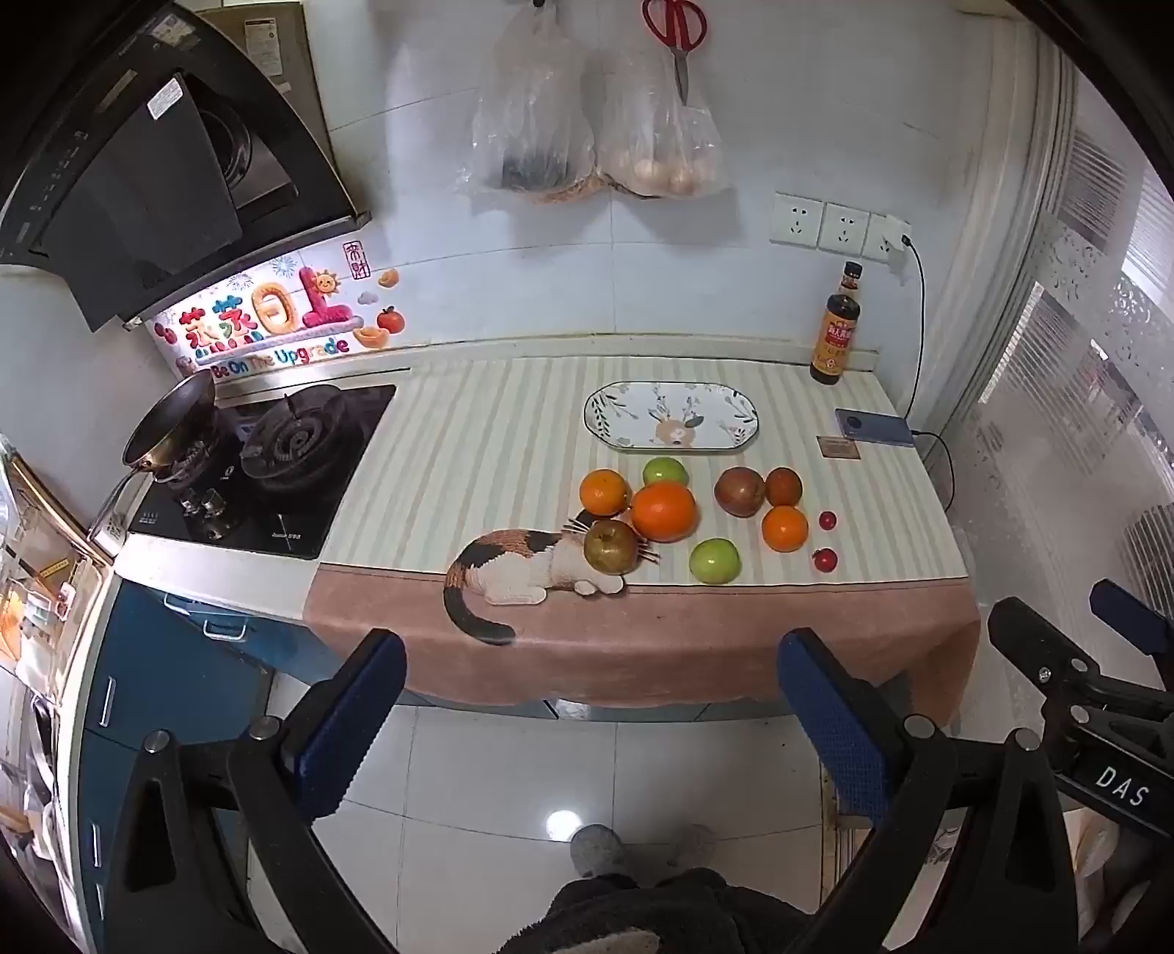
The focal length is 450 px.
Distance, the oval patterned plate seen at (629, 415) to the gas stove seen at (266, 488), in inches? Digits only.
26.5

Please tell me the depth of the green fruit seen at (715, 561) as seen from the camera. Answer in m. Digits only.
0.510

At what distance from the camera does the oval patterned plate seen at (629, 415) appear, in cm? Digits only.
71.8

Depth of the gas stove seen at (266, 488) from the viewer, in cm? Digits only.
67.9

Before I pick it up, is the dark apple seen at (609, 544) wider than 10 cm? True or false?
false

